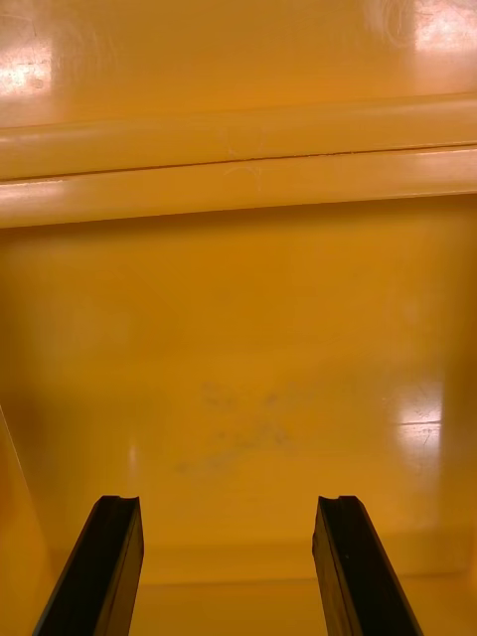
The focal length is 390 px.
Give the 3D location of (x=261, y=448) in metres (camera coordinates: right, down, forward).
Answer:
(0.020, 0.082, 0.245)

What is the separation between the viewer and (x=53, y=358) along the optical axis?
0.223m

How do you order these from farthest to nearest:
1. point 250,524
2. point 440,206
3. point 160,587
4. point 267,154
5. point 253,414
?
point 160,587 → point 250,524 → point 253,414 → point 440,206 → point 267,154

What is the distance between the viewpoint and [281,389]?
0.230m

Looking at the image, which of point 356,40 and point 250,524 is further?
point 250,524

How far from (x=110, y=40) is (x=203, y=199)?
101 mm

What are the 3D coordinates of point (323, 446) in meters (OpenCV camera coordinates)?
(0.058, 0.080, 0.244)

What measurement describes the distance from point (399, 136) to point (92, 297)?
0.530ft

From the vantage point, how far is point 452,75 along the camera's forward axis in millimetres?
175

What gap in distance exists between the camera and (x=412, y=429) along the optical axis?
0.789 feet

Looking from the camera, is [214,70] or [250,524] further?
[250,524]

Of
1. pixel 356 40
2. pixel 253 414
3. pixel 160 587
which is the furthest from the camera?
pixel 160 587

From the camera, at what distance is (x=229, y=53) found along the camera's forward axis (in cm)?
17.2

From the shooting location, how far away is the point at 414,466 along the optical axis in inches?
9.85

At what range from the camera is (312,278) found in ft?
0.680

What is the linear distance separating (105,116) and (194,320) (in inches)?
4.24

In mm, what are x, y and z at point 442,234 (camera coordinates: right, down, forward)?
(109, -43, 199)

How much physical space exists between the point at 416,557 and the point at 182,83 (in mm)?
336

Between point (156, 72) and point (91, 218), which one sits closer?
point (91, 218)

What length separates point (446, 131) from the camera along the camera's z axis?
0.125 meters

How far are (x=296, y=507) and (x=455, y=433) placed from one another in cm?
11.2

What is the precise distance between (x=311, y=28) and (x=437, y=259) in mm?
126

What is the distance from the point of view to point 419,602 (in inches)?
10.89
